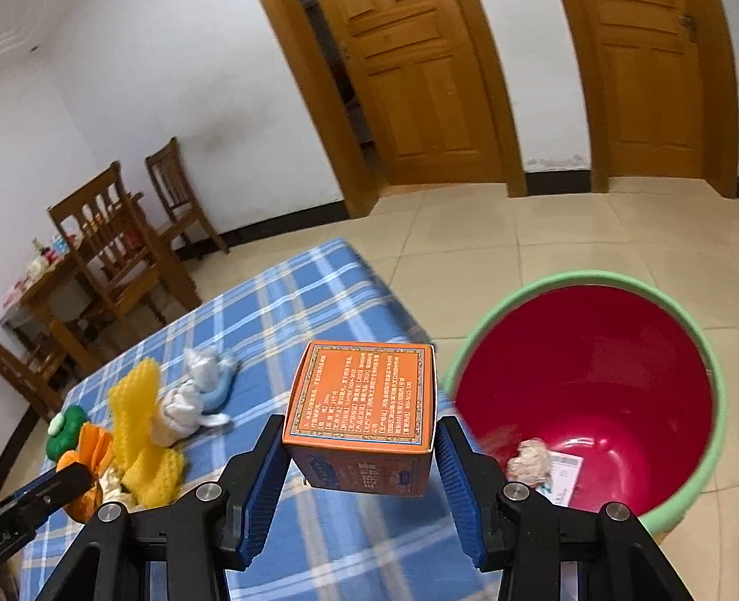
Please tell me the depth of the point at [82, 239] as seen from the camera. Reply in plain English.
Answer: I'd estimate 3.6 ft.
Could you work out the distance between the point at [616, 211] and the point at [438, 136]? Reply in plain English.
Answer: Straight line: 3.5 ft.
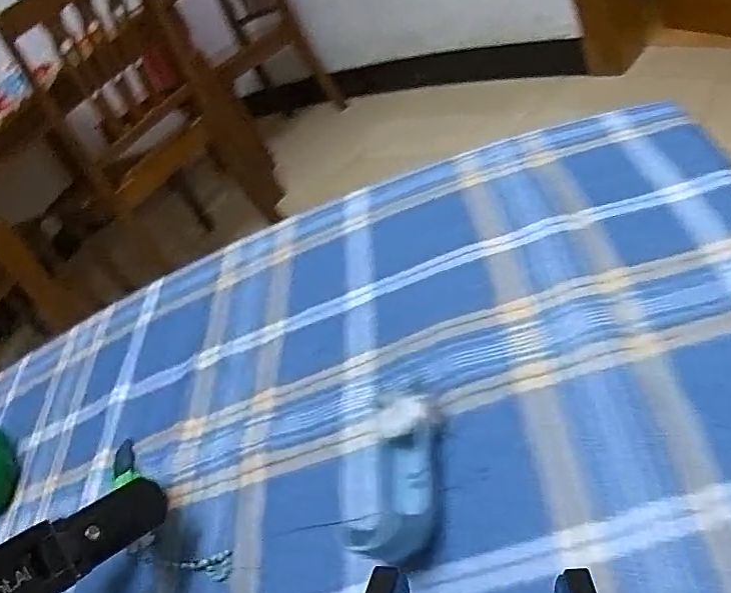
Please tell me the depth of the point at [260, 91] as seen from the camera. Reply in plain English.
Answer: I'd estimate 8.4 ft.
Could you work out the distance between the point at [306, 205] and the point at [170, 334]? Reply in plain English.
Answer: Straight line: 4.8 ft.
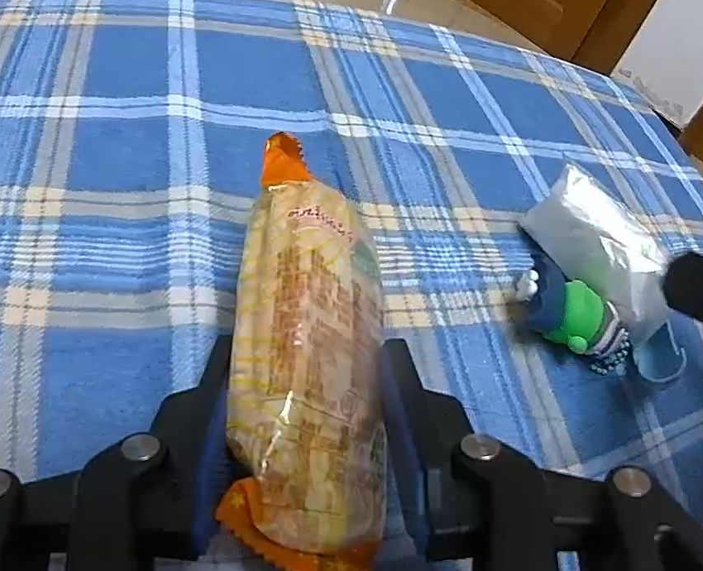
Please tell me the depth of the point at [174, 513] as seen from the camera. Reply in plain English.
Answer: I'd estimate 0.2 ft.
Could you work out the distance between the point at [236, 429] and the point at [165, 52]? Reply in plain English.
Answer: Straight line: 0.6 ft.
